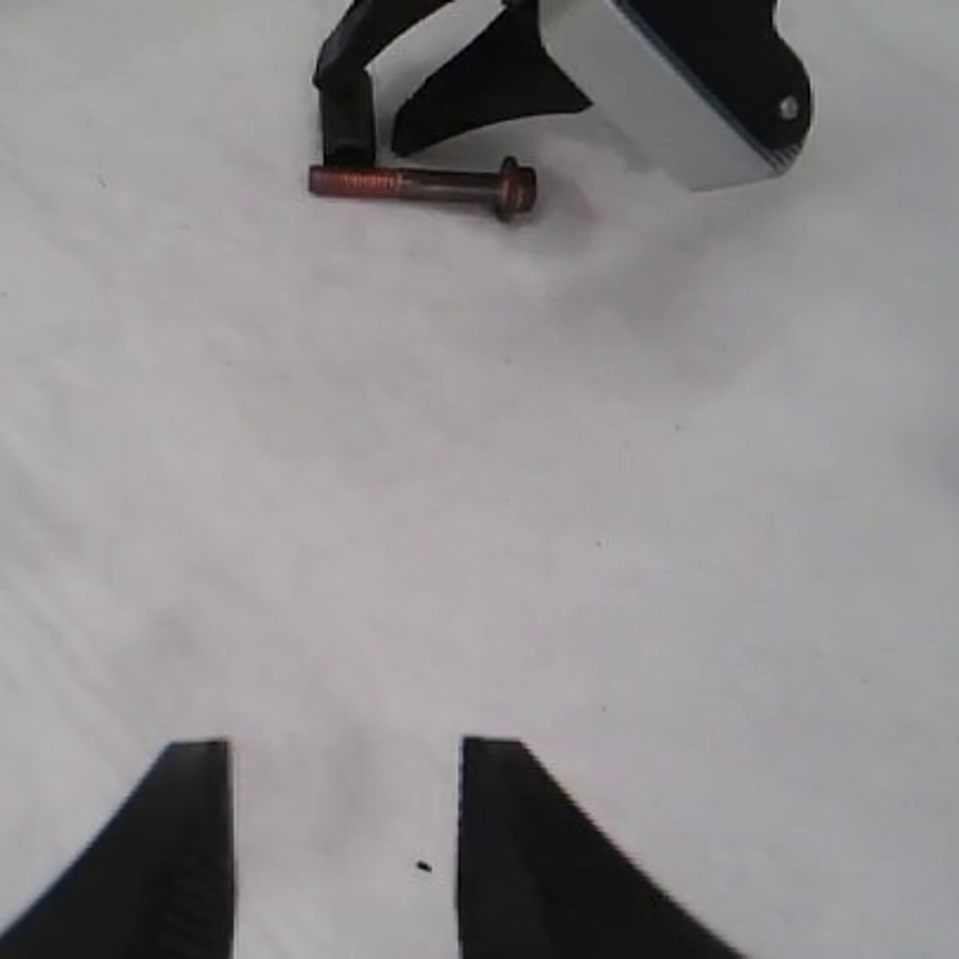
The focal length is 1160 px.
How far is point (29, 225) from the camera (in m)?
0.348
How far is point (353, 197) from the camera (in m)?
0.373
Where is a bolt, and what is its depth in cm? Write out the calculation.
Pixel: (419, 183)
Edges: (310, 190), (537, 190)
Apparent size = 537 − 310 = 227 px
Actual size ≈ 7.2 cm
Depth = focal length × actual size / apparent size = 1160 × 7.2 / 227 = 36.8 cm
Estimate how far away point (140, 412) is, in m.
0.328
